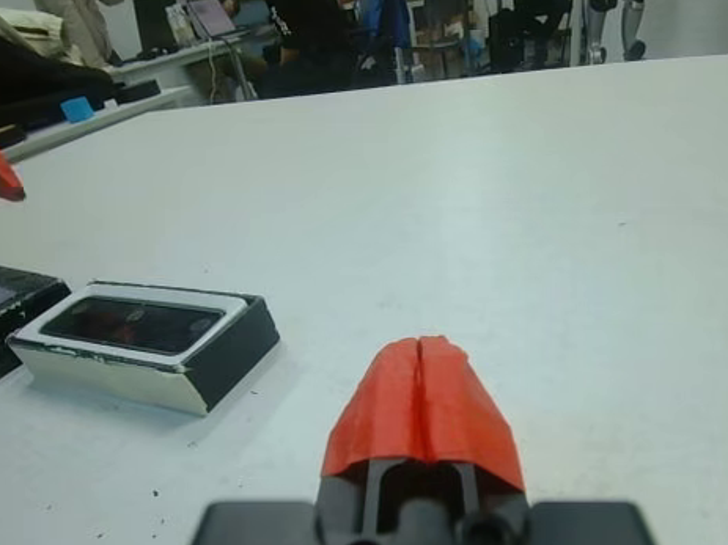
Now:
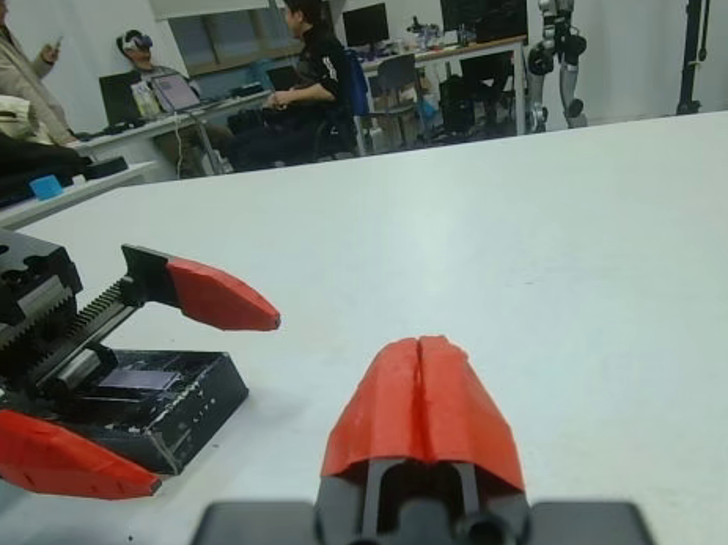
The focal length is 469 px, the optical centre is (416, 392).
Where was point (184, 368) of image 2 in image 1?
moved
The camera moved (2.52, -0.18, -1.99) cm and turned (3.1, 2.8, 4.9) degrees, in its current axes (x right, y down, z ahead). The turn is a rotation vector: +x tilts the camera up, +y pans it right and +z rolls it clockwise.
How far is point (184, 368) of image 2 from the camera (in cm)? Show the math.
Same point in image 1: it moved, so can't triangulate
Depth ≈ 20.4 cm
